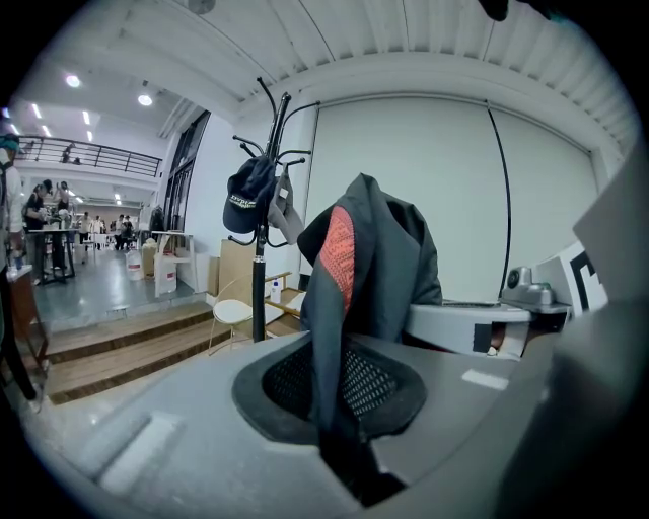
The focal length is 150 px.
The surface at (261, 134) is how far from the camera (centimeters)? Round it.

137 centimeters.

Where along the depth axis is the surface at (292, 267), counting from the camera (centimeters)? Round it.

136 centimeters.

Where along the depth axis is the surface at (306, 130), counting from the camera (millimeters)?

1214 millimeters.

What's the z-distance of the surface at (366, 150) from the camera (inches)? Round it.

45 inches.

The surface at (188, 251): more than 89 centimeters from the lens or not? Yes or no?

Yes.

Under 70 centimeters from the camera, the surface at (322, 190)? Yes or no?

No.

